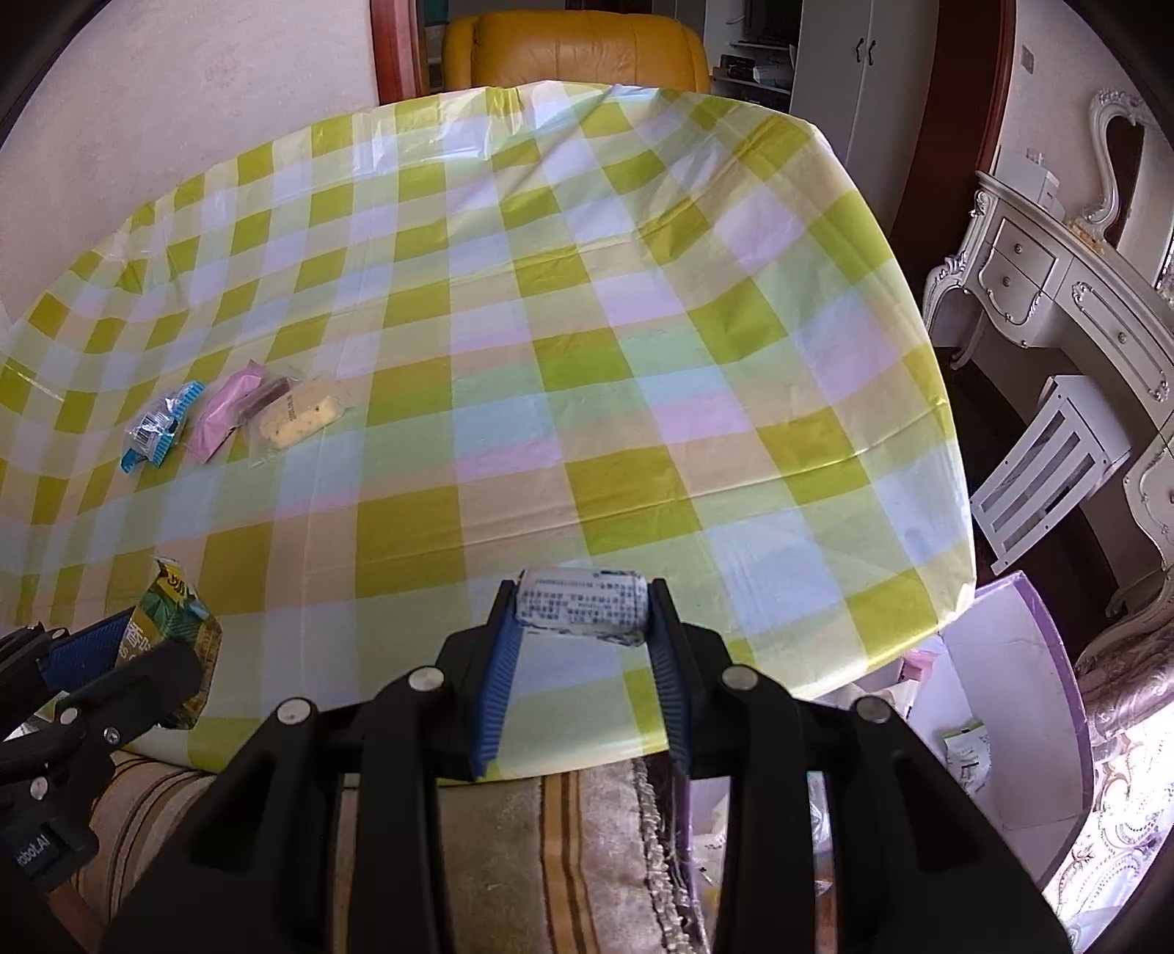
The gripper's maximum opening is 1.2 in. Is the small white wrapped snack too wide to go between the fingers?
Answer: No.
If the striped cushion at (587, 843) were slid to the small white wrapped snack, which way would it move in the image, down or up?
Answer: Up.
